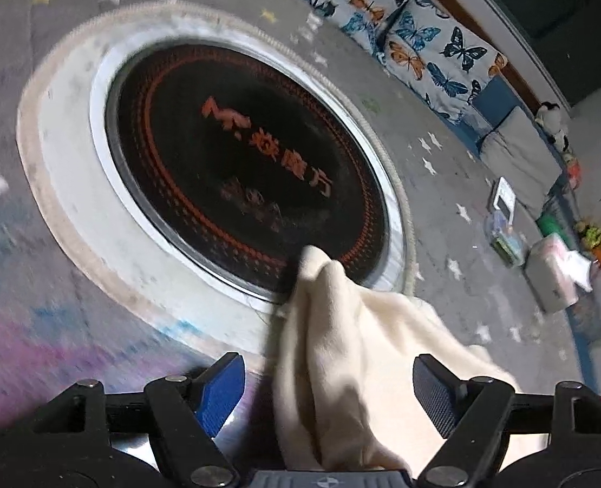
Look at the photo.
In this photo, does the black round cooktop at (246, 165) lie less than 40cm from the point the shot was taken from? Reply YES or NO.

YES.

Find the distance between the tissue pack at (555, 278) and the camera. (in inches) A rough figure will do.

Around 19in.

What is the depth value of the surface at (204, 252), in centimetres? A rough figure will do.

Around 20cm.

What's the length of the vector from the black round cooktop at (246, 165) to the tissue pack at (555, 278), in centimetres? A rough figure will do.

Around 47cm.

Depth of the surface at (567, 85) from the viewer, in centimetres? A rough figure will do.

Around 254cm.

